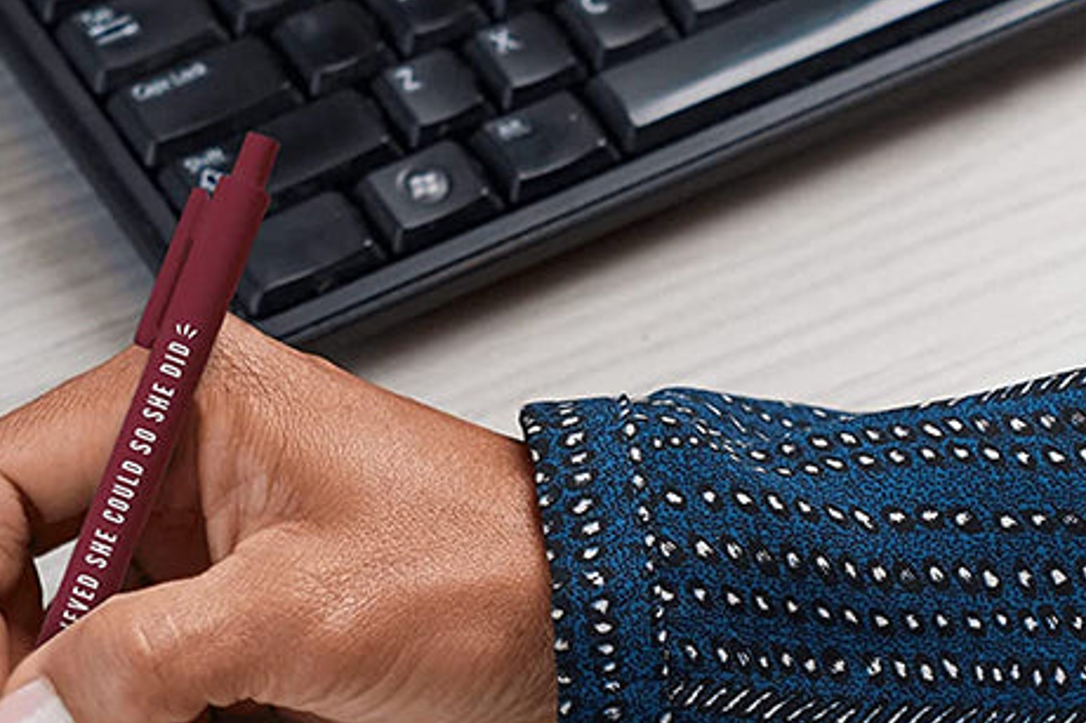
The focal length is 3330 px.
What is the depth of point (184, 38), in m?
0.629
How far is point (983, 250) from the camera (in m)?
0.629
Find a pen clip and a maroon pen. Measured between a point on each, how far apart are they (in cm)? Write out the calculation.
Pen clip: pixel (170, 267), depth ~ 56.4 cm
Maroon pen: pixel (140, 450), depth ~ 56.1 cm
Difference across the image ~ 3.2 cm
Depth difference = 56.4 - 56.1 = 0.3 cm
Total distance = sqrt(difference across the image**2 + depth difference**2) = sqrt(3.2**2 + 0.3**2) = 3.2 cm
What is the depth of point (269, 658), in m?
0.554
